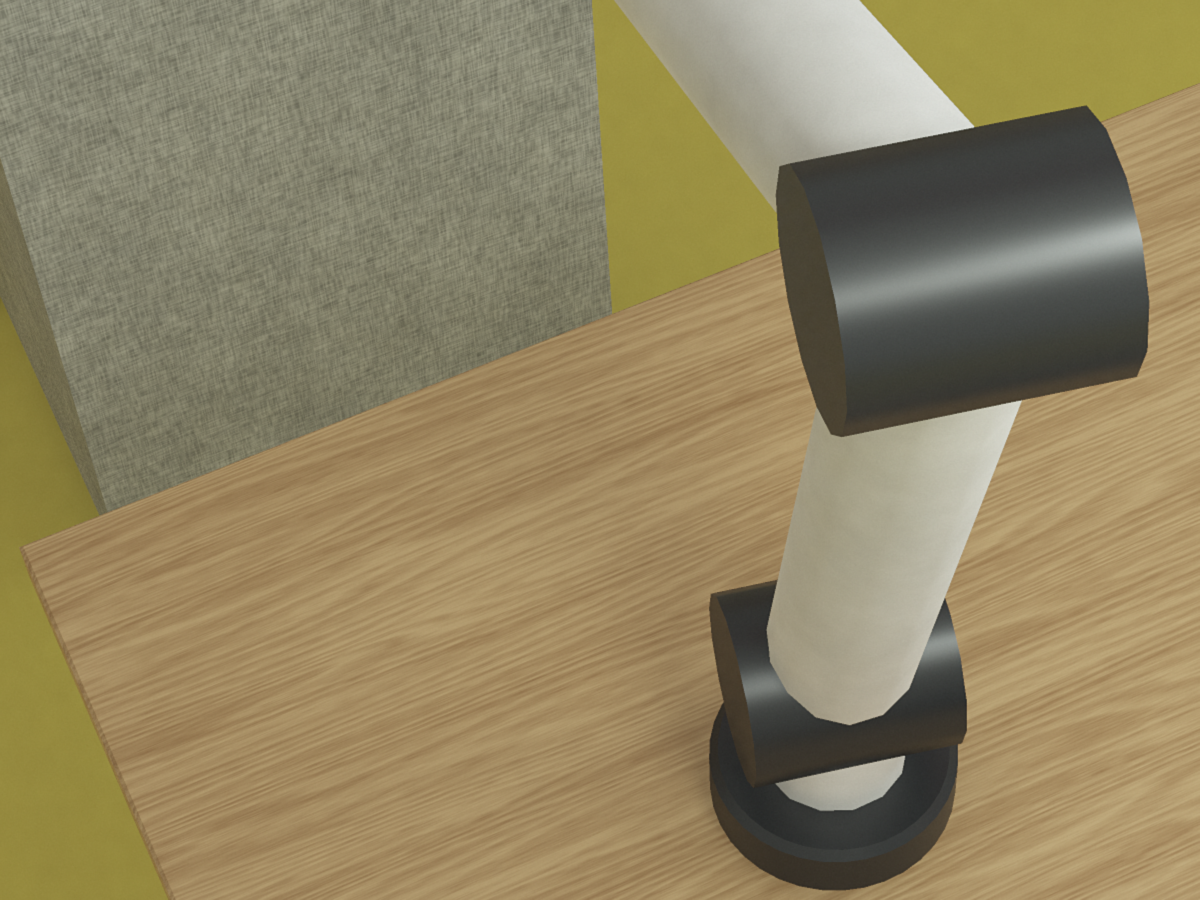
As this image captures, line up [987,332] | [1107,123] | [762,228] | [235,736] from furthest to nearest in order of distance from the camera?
[762,228] > [1107,123] > [235,736] > [987,332]

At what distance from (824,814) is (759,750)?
8.8cm

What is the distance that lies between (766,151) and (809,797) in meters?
0.460

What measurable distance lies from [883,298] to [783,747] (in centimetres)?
44.6

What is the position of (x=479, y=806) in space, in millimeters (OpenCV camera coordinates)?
(-56, 165, 1449)

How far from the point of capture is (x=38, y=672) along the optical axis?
2.448 meters

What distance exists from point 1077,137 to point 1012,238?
0.133 ft

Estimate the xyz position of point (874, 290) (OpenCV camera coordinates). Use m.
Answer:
(0.080, -0.046, 0.914)

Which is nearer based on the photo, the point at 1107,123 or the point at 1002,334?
the point at 1002,334

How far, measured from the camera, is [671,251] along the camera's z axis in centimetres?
266.7

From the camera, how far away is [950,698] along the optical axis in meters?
1.329

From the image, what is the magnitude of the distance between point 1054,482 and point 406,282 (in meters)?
0.918

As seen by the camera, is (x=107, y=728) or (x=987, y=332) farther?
(x=107, y=728)

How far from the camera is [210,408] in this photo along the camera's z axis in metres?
2.380

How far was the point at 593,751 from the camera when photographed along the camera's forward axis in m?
1.463

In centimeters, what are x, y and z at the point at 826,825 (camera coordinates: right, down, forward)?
(10.1, 16.7, 139.6)

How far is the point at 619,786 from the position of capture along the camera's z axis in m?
1.452

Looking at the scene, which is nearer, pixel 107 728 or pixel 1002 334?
pixel 1002 334

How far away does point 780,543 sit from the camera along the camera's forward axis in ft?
5.008

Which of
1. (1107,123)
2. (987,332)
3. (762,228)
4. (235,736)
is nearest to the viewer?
(987,332)

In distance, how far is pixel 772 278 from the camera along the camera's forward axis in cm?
162.3

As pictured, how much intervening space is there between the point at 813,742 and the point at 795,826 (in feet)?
0.264

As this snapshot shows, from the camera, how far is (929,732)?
4.394ft
